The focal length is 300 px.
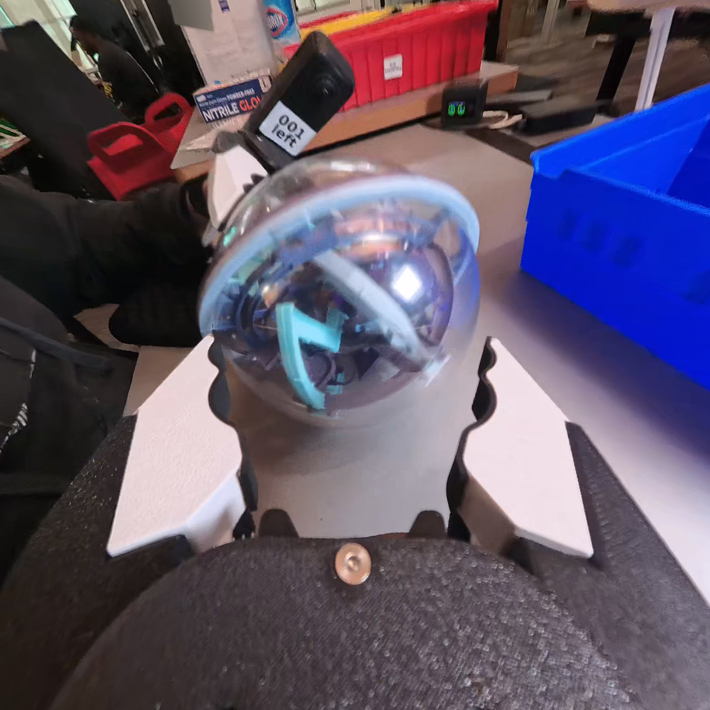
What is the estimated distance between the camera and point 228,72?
2.909 feet

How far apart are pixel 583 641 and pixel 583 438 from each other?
0.048 metres

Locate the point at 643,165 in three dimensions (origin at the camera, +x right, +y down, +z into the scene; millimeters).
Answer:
(271, -178, 280)

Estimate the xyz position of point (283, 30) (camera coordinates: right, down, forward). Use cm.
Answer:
(-19.5, -88.1, 80.9)

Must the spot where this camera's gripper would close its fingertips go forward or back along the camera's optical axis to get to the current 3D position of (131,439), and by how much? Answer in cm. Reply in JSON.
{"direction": "back", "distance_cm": 7.7}

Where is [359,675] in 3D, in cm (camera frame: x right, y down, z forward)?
(0.1, 4.2, 3.9)

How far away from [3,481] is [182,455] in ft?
0.656

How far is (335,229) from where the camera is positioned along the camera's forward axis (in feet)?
0.382

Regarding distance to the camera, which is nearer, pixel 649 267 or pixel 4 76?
pixel 649 267

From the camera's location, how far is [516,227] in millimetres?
350

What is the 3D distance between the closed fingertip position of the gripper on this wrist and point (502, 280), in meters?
0.216

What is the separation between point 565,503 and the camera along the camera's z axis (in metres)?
0.062

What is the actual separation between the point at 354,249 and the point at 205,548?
10.5 cm

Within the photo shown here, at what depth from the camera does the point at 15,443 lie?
0.638 ft

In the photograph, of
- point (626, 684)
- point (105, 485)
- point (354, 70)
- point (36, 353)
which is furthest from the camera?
point (354, 70)

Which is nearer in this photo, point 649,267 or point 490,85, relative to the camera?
point 649,267

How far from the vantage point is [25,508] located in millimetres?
180

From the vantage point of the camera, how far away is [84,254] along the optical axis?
1.120 ft

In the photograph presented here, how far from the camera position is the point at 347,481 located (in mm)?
201

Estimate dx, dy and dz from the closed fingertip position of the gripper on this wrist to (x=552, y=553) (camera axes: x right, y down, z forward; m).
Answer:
(0.036, 0.051, -0.098)

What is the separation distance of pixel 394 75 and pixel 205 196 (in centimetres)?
59.4

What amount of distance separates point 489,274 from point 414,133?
476mm

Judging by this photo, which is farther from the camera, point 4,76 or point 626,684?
point 4,76

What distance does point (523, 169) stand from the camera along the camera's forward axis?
43.6 cm

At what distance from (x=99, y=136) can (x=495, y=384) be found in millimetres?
1147

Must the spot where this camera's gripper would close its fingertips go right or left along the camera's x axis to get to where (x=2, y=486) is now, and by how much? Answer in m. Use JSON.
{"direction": "left", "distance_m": 0.206}

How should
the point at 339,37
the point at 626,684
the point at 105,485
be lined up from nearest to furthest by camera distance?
the point at 626,684 < the point at 105,485 < the point at 339,37
